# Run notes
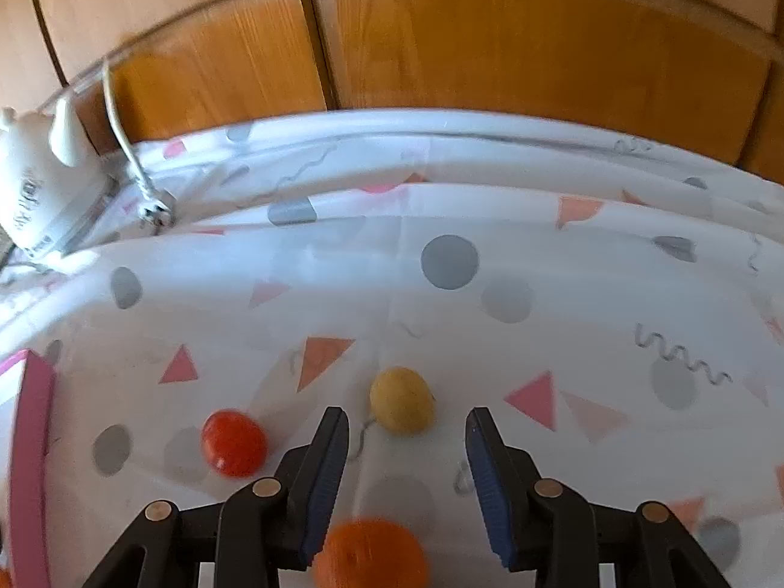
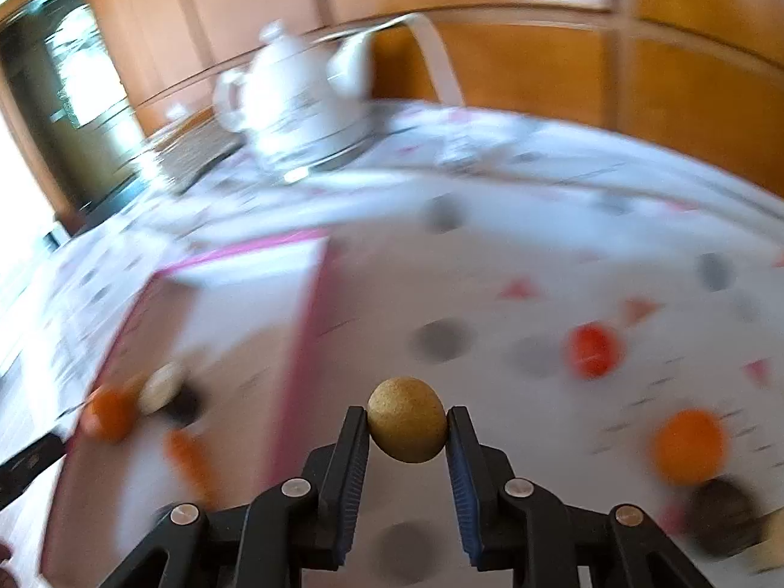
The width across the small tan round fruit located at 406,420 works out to 2.3 centimetres.
